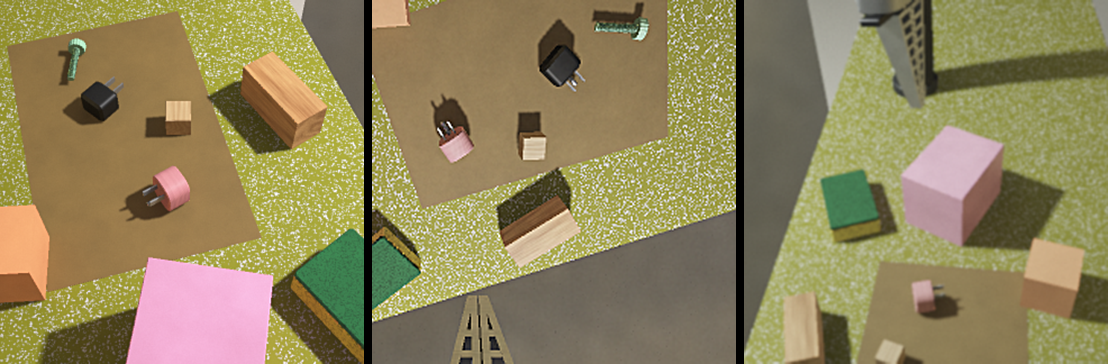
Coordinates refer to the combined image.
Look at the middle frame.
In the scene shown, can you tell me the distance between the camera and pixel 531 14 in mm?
414

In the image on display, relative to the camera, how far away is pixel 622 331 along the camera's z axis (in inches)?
30.49

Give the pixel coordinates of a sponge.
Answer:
(372, 273)

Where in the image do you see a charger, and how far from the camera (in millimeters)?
[455,142], 395 millimeters

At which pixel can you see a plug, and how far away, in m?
(561, 67), 0.415 m

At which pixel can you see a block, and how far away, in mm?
(532, 145), 434 mm

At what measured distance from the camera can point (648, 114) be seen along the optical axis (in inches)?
19.30

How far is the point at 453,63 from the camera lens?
404 millimetres

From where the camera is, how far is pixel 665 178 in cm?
52.8

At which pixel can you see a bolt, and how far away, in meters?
(633,29), 0.438 meters

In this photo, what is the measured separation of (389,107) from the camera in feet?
1.300
